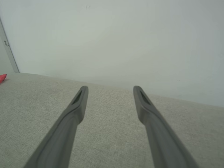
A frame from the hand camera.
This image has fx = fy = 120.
What's the camera's distance to the pale wall at [123, 34]? In cm, please. Number only. Answer: 45.7
Find the depth of pixel [167, 47]. In cm, please. Number only. Answer: 42.0
Can you tell how far pixel [162, 140] is from the camera? In cm, please. Number only. Answer: 6.1
At what distance from the camera does pixel [129, 67] appear? In cm, please. Number only. Answer: 50.4
In terms of distance from the camera, by what margin does pixel [14, 79] exceed pixel [126, 161]? In cm, please. Number only. Answer: 27.0
Given pixel [96, 121] and pixel [102, 66], return the one farther from the camera. Answer: pixel [102, 66]
Measure the straight-line distance from the pale wall at [123, 34] to pixel [102, 66]. In cm, please. Number only. Answer: 17.6
